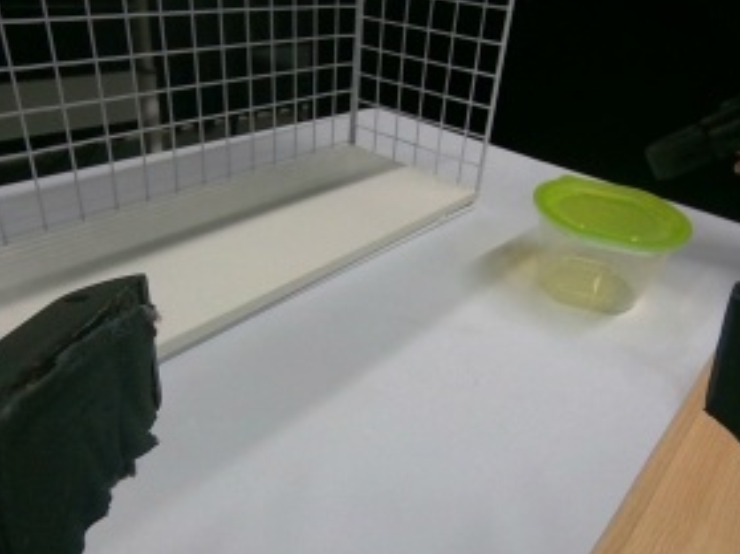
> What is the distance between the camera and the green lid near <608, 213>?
39.1 cm.
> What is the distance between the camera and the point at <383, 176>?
52.4 cm.
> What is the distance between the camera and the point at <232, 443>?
26.2 cm.
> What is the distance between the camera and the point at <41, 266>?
34.8 cm.
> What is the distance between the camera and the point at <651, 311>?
39.3 cm.
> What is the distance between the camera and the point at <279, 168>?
51.8 cm.
